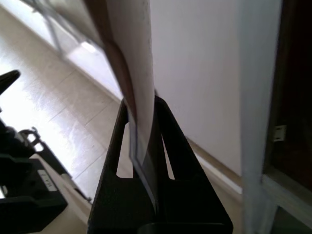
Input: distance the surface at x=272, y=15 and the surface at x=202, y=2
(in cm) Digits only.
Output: 41.1
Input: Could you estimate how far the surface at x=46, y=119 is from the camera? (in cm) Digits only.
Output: 201.0
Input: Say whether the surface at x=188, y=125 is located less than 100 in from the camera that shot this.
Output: yep
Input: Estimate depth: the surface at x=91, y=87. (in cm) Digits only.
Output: 205.9
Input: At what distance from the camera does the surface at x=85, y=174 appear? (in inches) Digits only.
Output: 64.7
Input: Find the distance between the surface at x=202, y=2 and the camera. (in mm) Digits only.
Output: 566
